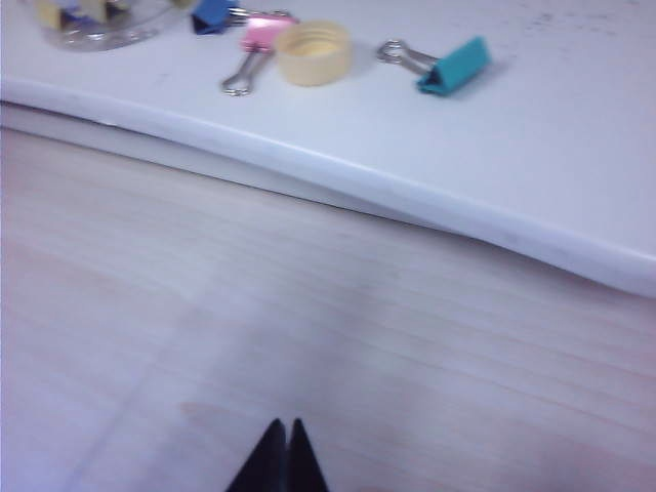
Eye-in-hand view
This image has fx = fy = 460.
Is the spot at pixel x=1, y=363 less than 87 mm out from the lens? Return a boolean. false
Estimate the real-world distance between the spot at pixel x=640, y=141 and the spot at pixel x=96, y=170. Report lengths in millimetres. 268
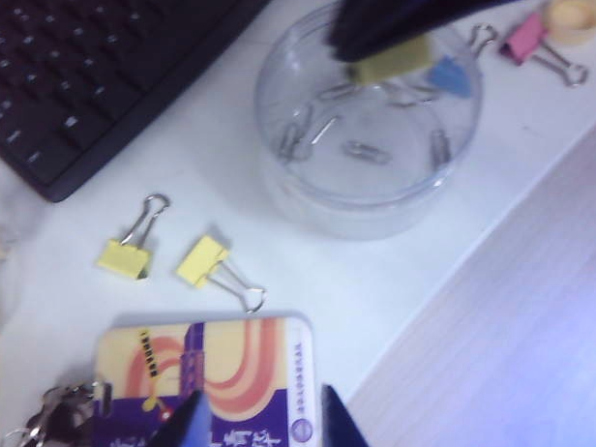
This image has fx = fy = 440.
Is the keyboard at x=86, y=68 less than 100 mm out from the lens? Return a boolean. false
Estimate the real-world distance between the spot at pixel x=25, y=240 and the spot at pixel x=210, y=204. Report lengths in millimetres. 112
